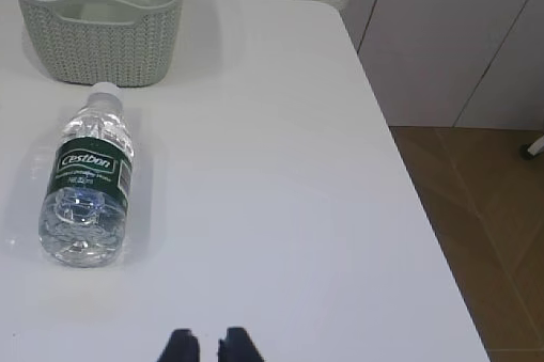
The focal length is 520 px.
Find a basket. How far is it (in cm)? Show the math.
Location: (89, 41)
Edges: (32, 42), (174, 42)
Size in pixels = 174 - 32 = 142 px
Real size ~ 13.4 cm
Depth = focal length * real size / size in pixels = 520 * 13.4 / 142 = 49.1 cm
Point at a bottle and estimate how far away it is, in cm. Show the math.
Location: (82, 222)
Edges: (53, 169), (130, 179)
Size in pixels = sqrt((130 - 53)**2 + (179 - 169)**2) = 78 px
Real size ~ 5.7 cm
Depth = focal length * real size / size in pixels = 520 * 5.7 / 78 = 38.0 cm
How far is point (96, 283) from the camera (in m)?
0.389
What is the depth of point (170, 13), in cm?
47.4
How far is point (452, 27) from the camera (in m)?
1.348
